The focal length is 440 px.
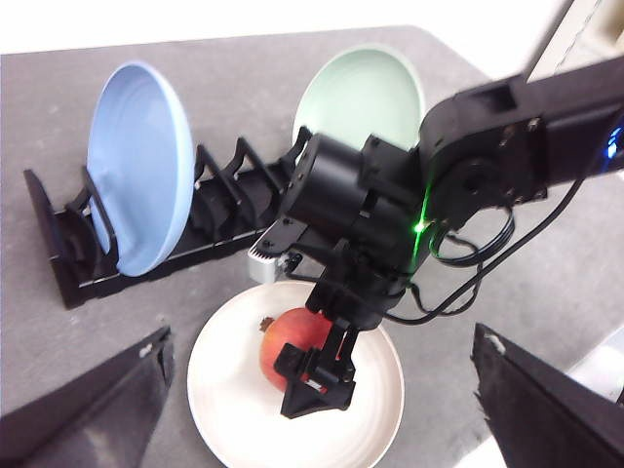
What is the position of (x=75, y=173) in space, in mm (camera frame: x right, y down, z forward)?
(-306, -74, 548)

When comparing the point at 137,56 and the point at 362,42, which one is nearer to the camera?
the point at 137,56

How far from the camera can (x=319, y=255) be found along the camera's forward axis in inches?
12.02

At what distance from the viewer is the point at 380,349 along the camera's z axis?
1.521 feet

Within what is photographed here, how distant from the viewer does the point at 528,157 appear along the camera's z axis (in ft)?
0.78

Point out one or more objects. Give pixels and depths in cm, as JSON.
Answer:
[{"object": "white plate", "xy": [234, 409], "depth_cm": 40.1}, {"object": "blue plate", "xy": [136, 166], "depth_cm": 47.2}, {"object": "pale green plate", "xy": [361, 97], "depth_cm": 58.6}, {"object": "black dish rack", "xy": [195, 234], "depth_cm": 51.1}, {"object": "glossy red pomegranate", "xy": [280, 337], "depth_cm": 39.4}]

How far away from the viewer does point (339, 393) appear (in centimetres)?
33.9

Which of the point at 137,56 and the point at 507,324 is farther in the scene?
the point at 137,56

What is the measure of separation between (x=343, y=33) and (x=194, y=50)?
1.177ft

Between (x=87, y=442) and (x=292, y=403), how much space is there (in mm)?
281

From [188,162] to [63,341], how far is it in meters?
0.21

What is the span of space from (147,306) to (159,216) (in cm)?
9.4

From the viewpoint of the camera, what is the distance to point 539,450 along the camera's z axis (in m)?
0.09

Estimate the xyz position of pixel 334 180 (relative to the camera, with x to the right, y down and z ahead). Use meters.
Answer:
(0.006, -0.032, 0.268)

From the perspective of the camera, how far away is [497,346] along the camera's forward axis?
0.365 ft

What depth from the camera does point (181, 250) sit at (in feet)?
1.60

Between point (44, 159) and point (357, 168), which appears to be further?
point (44, 159)

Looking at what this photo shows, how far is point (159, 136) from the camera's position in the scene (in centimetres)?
43.3
